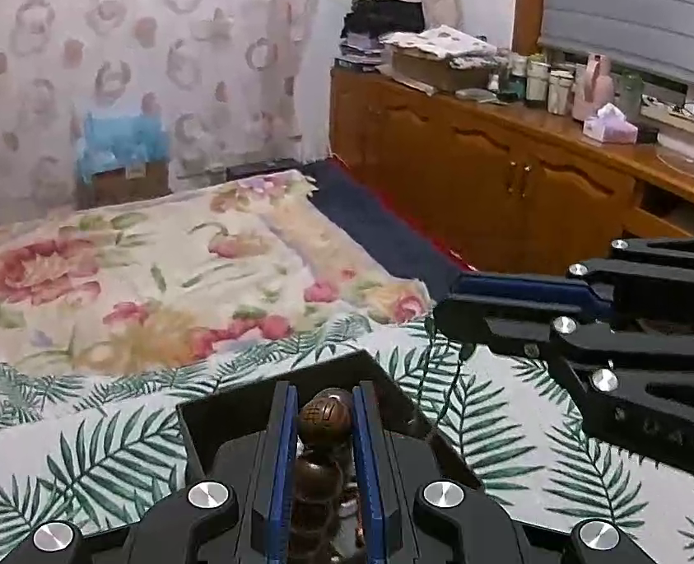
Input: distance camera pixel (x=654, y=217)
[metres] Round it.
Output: About 1.1 m.
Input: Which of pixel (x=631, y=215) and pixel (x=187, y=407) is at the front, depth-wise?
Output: Pixel (x=187, y=407).
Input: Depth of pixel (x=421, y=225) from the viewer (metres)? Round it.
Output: About 2.0 m.
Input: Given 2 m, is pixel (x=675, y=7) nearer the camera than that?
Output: Yes.
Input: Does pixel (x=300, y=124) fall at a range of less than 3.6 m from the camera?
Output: Yes.
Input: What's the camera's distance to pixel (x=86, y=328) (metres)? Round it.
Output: About 0.8 m.
